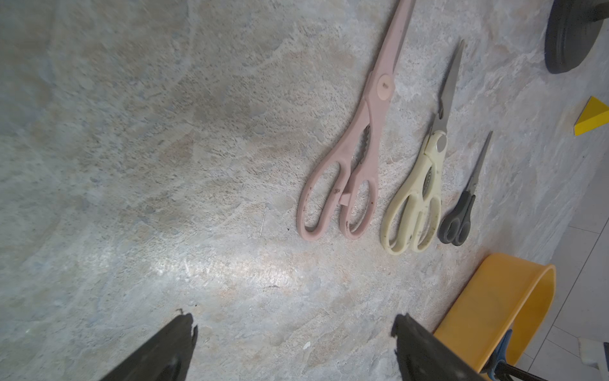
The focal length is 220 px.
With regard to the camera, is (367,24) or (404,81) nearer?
(367,24)

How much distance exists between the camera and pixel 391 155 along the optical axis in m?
0.202

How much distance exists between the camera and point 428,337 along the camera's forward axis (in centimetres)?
7.6

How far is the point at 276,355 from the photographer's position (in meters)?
0.187

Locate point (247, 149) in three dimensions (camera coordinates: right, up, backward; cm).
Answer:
(-3.7, 2.4, -13.8)

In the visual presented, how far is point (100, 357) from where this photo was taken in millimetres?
121

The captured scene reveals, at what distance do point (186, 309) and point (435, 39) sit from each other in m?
0.278

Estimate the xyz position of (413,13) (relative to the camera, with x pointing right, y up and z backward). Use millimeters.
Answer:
(84, 128, -177)

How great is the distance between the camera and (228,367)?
0.166 meters

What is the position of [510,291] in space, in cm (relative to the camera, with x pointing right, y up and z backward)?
(29.5, -13.5, -31.6)

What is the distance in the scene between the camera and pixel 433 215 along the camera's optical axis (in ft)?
0.810

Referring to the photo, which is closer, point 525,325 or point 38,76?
point 38,76

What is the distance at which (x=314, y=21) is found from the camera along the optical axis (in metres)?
0.141

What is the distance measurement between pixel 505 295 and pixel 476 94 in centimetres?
26.9

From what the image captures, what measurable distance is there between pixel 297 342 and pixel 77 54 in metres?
0.236

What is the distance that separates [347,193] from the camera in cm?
17.6

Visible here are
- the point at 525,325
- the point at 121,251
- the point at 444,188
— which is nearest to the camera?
the point at 121,251

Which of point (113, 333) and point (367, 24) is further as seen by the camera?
point (367, 24)

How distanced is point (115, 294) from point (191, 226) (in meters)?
0.054

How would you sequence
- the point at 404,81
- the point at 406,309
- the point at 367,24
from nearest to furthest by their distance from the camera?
1. the point at 367,24
2. the point at 404,81
3. the point at 406,309

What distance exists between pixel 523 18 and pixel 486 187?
0.177 metres

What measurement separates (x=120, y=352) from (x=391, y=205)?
0.232m

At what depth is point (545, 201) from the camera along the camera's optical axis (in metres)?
0.429
